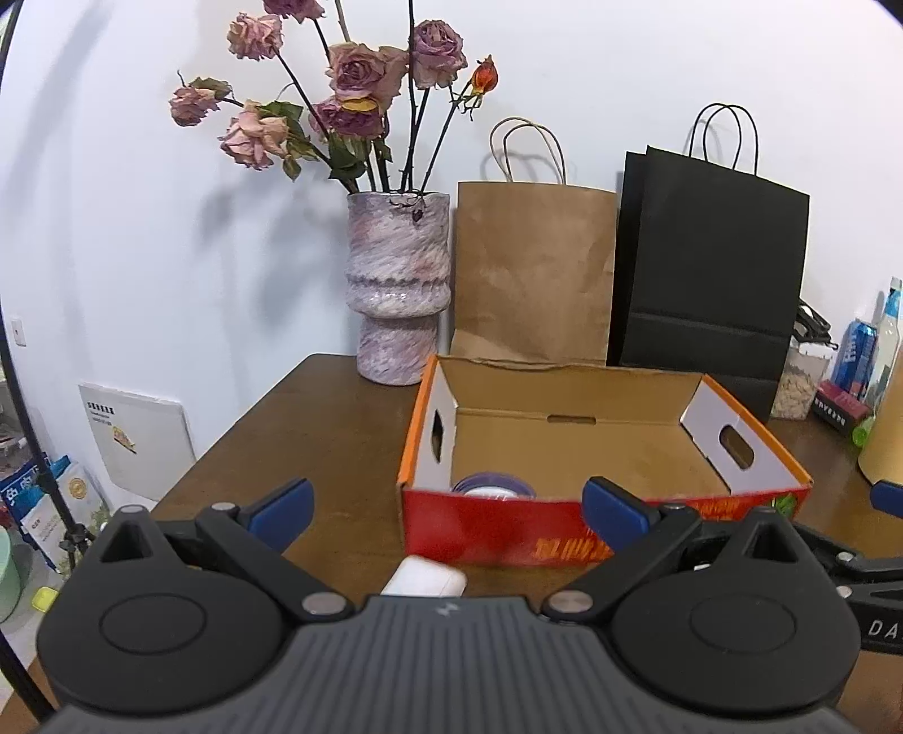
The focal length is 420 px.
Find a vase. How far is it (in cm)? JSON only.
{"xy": [399, 261], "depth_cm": 46.4}
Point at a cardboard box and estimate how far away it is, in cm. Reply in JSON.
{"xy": [663, 434], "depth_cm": 45.1}
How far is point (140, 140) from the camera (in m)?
0.549
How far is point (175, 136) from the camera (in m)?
0.544
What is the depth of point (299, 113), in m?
0.433
